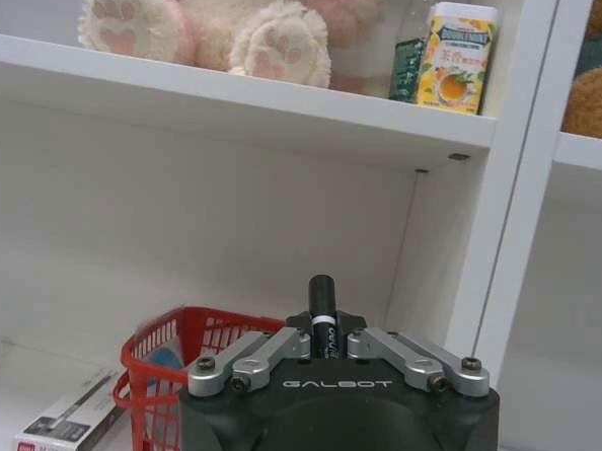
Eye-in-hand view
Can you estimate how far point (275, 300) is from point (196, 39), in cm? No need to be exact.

Straight line: 31 cm.

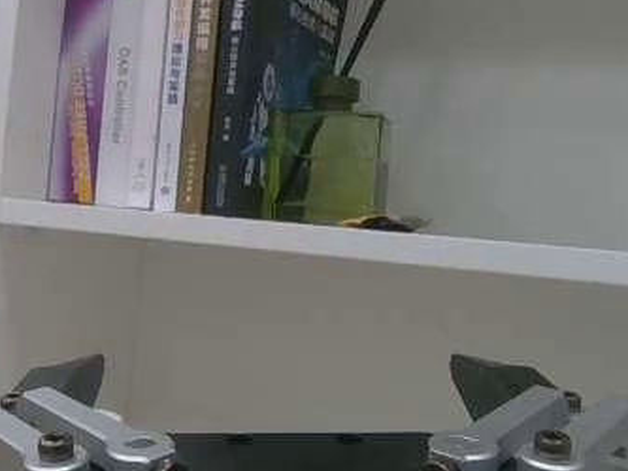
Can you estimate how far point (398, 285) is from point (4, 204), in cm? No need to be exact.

Straight line: 35 cm.

